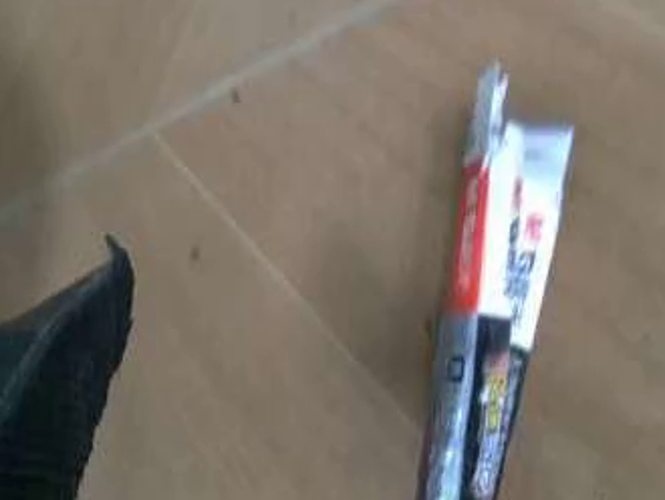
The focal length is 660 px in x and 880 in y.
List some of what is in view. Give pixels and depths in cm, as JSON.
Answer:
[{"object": "white tube wrapper", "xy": [480, 386], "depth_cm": 22.2}]

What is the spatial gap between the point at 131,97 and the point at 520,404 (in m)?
0.247

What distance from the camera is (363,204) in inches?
11.17

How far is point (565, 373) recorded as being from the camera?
23.3cm

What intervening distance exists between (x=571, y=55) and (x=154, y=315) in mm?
221

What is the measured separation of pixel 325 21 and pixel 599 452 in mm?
182

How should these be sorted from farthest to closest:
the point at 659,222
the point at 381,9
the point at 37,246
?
the point at 37,246 > the point at 381,9 > the point at 659,222

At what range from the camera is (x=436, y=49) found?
0.898 feet

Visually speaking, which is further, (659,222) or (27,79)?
(27,79)

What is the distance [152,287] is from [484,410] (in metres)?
0.192

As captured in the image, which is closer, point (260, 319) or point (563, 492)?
point (563, 492)

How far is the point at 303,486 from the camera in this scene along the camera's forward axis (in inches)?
11.20

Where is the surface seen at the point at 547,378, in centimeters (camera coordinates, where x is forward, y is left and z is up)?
(23.6, -7.8, -3.5)

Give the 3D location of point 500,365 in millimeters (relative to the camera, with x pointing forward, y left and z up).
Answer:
(224, -58, -30)

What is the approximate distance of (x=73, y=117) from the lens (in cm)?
39.3

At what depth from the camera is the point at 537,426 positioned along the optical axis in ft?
0.774

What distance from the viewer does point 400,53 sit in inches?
11.13

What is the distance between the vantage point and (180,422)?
325mm
